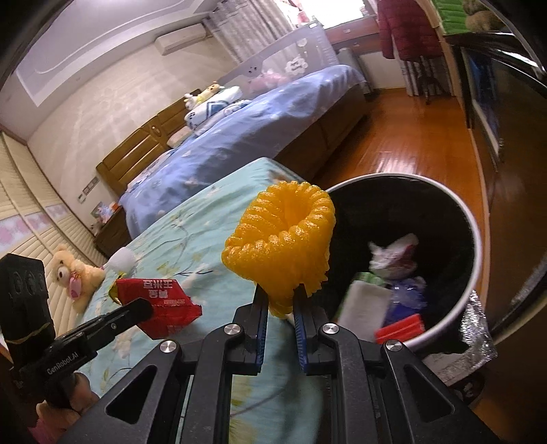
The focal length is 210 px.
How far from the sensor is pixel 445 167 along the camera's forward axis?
2.418ft

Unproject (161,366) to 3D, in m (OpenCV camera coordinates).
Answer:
(-0.039, 0.045, 0.054)

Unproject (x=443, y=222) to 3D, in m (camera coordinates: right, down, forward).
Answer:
(0.179, -0.014, 0.176)

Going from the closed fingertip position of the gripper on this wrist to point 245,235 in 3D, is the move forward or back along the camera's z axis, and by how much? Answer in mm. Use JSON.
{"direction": "back", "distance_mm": 20}

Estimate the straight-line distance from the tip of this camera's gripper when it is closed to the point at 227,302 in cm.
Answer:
7.7

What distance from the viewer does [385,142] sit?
43.22 inches

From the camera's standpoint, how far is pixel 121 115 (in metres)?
1.691

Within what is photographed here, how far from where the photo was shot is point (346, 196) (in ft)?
0.815

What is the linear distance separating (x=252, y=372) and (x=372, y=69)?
2641 millimetres

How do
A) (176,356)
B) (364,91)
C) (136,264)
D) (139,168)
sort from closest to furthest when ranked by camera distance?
(176,356) < (136,264) < (364,91) < (139,168)

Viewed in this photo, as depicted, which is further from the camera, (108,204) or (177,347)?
(108,204)

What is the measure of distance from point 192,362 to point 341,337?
0.057m

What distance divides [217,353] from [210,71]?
344.0 cm

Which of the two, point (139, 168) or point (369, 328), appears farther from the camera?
point (139, 168)

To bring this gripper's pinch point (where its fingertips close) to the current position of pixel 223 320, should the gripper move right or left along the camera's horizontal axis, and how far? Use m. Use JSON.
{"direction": "left", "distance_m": 0.049}

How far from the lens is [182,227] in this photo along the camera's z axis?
0.365 meters

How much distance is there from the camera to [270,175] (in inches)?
13.55

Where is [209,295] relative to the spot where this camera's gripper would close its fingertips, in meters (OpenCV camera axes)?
(-0.071, 0.026, 0.073)

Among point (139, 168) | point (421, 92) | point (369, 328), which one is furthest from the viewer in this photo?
point (139, 168)

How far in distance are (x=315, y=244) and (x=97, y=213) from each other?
251.5cm

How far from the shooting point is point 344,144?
1.283 m

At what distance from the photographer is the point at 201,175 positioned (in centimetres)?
64.7

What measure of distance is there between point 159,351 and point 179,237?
0.312 meters

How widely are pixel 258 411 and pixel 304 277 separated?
0.325 feet

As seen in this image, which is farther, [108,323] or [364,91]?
[364,91]

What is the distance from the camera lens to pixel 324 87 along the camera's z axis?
0.972 m

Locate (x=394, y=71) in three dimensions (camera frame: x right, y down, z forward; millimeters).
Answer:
(1235, -1730, 1472)
